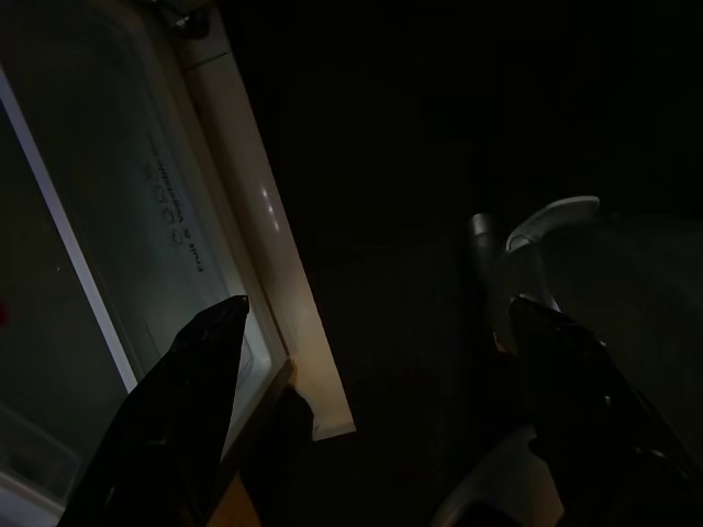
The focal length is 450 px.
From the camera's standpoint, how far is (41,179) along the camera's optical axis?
0.322 m

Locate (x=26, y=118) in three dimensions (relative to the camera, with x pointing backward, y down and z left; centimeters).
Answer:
(-31.8, -10.3, 23.6)

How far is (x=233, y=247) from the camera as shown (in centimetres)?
54.2

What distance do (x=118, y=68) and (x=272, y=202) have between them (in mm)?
224

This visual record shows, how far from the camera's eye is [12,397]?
0.319 meters

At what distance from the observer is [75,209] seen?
0.338 m

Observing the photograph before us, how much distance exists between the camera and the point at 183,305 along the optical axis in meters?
0.461

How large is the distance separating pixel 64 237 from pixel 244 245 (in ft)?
0.865

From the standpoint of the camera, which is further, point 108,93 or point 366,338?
point 366,338

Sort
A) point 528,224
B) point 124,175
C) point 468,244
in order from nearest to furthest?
point 528,224 → point 124,175 → point 468,244

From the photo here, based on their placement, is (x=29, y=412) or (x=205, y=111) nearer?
(x=29, y=412)

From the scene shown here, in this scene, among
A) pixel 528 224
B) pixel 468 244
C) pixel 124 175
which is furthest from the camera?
pixel 468 244

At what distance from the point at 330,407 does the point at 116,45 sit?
1.710 ft

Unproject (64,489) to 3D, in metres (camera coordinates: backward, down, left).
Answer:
(-0.307, 0.157, 0.202)

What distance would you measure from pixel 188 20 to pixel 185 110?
10.7 centimetres

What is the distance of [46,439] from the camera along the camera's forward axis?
0.320 meters

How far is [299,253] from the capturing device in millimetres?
604

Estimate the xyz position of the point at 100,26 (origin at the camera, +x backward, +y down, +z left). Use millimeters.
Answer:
(-450, -239, 260)

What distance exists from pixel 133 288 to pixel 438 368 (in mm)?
400

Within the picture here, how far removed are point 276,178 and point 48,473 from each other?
0.394 metres

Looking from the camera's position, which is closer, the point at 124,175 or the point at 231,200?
the point at 124,175

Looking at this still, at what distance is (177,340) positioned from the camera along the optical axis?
0.290 feet

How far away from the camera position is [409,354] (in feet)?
2.021
